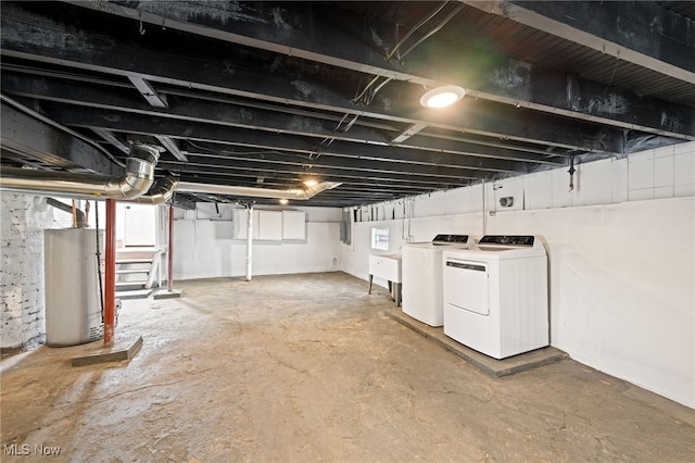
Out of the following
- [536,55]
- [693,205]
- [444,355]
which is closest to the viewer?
[536,55]

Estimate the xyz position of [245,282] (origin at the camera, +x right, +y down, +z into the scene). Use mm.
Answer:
(-2456, 1222, 6734)

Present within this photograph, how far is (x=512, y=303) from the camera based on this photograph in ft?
8.78

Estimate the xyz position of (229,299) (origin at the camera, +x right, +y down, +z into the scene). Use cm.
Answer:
(-217, 125, 512)

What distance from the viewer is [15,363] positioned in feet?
8.78

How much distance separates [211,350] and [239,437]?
58.0 inches

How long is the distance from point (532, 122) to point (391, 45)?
4.54 ft

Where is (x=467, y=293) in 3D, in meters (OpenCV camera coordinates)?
(1.23, 0.64, 2.85)

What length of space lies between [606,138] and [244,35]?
2809 mm

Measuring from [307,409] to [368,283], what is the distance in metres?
4.72

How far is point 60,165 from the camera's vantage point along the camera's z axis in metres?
2.27

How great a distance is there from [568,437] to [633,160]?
7.58ft

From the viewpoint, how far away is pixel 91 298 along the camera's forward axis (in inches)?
124

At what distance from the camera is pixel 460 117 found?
5.65 feet

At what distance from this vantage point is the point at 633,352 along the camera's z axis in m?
2.36

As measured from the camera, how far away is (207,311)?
4387 mm

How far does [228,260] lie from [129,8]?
719cm

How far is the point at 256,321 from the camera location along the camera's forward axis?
3.93 m

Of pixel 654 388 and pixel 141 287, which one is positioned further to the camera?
pixel 141 287

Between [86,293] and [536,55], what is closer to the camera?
[536,55]

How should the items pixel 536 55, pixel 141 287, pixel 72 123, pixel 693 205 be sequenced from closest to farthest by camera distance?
pixel 536 55 → pixel 72 123 → pixel 693 205 → pixel 141 287

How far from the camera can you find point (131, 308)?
14.7 ft

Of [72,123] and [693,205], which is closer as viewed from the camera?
[72,123]
